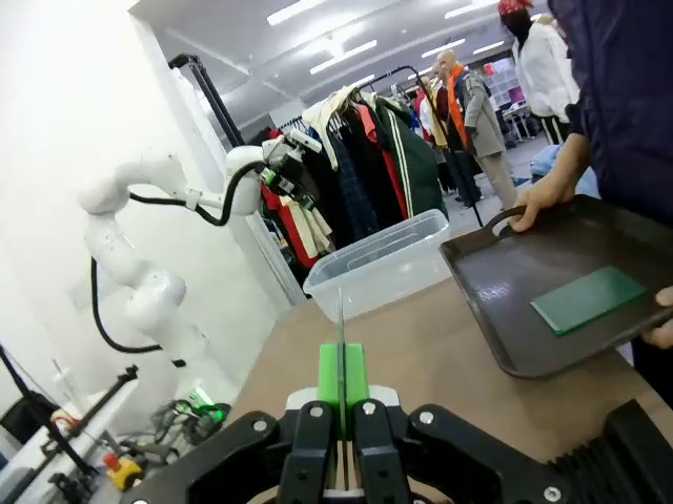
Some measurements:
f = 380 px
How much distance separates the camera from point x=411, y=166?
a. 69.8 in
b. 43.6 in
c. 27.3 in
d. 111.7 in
a
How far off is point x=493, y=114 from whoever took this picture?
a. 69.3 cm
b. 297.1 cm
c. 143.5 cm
b
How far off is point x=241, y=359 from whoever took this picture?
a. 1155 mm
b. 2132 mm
b
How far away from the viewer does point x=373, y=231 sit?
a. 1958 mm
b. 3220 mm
a
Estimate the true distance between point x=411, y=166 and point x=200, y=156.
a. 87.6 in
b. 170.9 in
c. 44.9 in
c
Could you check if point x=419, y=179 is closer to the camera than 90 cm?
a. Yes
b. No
b
